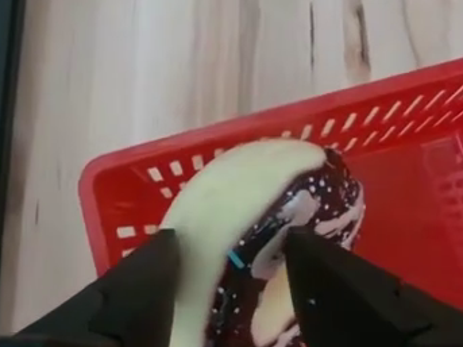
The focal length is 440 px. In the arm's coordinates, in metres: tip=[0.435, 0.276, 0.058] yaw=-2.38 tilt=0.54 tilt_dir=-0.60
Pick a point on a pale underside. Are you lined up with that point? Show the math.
Pale underside: pixel (192, 258)
Going straight down, the gripper lands at: (236, 245)
Gap right in the image: about -0.010 m
Gap up in the image: about -0.003 m
Image right, in the arm's axes = (cos(yaw), sin(yaw)) = (cos(-2.38), sin(-2.38)) = (-0.724, -0.690)
Image up, in the arm's axes = (-sin(yaw), cos(yaw)) = (0.690, -0.724)
Move = gap right * image right + gap up * image up = -0.010 * (-0.724, -0.690) + (-0.003) * (0.690, -0.724) = (0.005, 0.009) m
New position = tip + move = (0.435, 0.276) + (0.005, 0.009) = (0.440, 0.285) m
Length of the move = sqrt(0.005^2 + 0.009^2) = 0.010 m
Lined up (within 0.02 m)? 0.010 < 0.02, so yes
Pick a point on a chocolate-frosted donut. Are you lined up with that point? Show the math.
Chocolate-frosted donut: pixel (263, 235)
Going straight down, the gripper lands at: (236, 245)
Gap right in the image: about 0.007 m
Gap up in the image: about 0.002 m
Image right, in the arm's axes = (cos(yaw), sin(yaw)) = (cos(-2.38), sin(-2.38)) = (-0.724, -0.690)
Image up, in the arm's axes = (-sin(yaw), cos(yaw)) = (0.690, -0.724)
Move = gap right * image right + gap up * image up = 0.007 * (-0.724, -0.690) + 0.002 * (0.690, -0.724) = (-0.004, -0.006) m
New position = tip + move = (0.435, 0.276) + (-0.004, -0.006) = (0.431, 0.270) m
Length of the move = sqrt((-0.004)^2 + (-0.006)^2) = 0.007 m
Lined up (within 0.02 m)? 0.007 < 0.02, so yes
